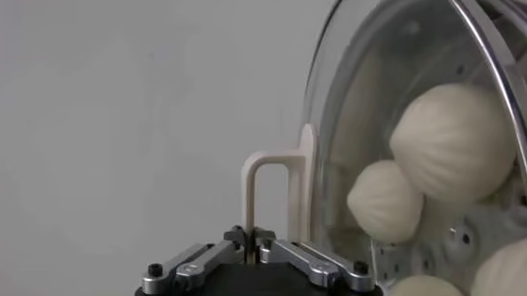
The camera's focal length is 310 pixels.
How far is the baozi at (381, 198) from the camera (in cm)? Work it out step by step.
Physical size ≈ 6.9 cm
Endpoints: (360, 173), (412, 235)
Size in pixels = √((412 - 360)² + (235 - 173)²) = 81 px
Depth = focal length · physical size / size in pixels = 310 · 6.9 / 81 = 26.4 cm
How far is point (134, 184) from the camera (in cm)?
53.2
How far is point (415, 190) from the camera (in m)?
0.259
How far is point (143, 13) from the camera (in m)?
0.485
